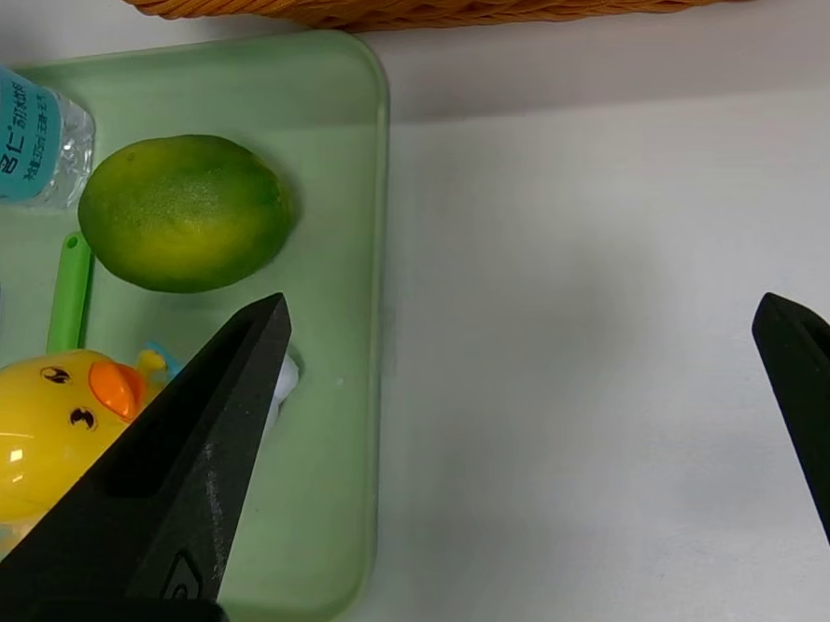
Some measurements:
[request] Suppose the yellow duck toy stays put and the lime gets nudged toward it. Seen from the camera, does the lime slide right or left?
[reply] left
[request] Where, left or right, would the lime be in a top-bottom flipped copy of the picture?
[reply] left
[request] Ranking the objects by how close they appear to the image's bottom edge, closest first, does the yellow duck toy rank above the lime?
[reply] yes
